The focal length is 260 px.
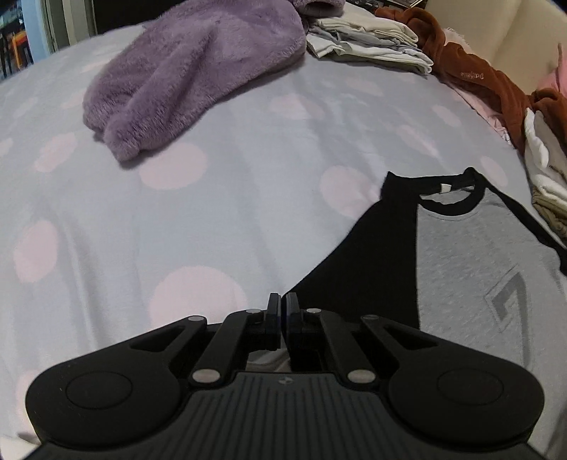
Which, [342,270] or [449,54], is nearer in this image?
[342,270]

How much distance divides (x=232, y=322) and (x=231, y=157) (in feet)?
0.650

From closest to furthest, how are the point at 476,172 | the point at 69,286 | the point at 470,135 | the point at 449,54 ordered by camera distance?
the point at 69,286 → the point at 476,172 → the point at 470,135 → the point at 449,54

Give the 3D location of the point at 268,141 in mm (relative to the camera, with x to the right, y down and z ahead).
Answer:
(-21, -104, 273)

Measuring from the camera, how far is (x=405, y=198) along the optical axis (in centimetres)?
25.4

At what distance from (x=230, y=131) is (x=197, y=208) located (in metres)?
0.111

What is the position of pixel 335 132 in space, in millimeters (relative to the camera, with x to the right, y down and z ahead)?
(58, -127, 301)

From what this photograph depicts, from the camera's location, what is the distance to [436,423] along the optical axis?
0.127 ft

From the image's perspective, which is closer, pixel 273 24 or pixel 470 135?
pixel 273 24

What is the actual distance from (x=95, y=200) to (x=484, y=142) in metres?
0.640

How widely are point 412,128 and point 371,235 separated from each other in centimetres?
24.1

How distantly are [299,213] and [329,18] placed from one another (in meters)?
0.472

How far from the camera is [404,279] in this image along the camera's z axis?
0.206 metres

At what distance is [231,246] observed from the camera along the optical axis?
20.3 centimetres

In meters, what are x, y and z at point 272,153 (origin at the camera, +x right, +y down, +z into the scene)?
(-0.016, -0.086, 0.263)

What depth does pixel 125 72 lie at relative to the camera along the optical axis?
0.212 meters

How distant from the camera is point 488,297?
21.0cm

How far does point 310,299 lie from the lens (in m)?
0.180

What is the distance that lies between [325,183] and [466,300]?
0.599 feet

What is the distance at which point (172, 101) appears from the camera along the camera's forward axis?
0.746 feet

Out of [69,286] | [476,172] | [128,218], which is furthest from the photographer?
[476,172]

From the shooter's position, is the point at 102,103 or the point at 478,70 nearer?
the point at 102,103

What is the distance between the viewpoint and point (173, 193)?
22.0cm
